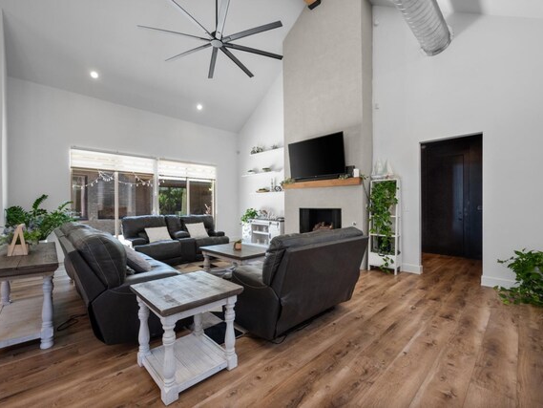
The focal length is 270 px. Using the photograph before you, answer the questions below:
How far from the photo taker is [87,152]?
552cm

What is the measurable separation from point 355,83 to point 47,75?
5.53 metres

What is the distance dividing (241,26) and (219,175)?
376 centimetres

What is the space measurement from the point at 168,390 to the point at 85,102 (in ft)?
19.4

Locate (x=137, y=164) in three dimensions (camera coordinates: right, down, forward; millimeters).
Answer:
(-3117, -913, 6216)

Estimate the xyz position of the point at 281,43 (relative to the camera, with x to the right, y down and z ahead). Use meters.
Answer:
(0.21, -3.51, 5.83)

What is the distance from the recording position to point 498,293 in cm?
335

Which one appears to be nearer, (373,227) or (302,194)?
(373,227)

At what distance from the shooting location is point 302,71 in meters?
5.45

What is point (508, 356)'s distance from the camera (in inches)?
79.3

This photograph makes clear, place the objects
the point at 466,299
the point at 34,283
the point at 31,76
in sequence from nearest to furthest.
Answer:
the point at 466,299 < the point at 34,283 < the point at 31,76

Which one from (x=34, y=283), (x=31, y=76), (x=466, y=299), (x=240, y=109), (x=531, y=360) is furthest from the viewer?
(x=240, y=109)

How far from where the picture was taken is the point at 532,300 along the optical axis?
3013 millimetres

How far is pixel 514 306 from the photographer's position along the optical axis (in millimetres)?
2972

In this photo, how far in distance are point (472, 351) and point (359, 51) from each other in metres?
4.48

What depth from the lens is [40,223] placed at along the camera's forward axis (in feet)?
14.7

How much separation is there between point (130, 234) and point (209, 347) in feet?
12.5

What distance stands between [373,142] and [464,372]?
12.4ft

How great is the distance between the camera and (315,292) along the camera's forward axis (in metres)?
2.35

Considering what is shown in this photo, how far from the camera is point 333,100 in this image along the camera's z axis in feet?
16.1

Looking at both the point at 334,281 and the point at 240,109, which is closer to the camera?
the point at 334,281

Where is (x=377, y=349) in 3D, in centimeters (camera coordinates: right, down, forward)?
(85, 117, 214)

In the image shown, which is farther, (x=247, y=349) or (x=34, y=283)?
(x=34, y=283)
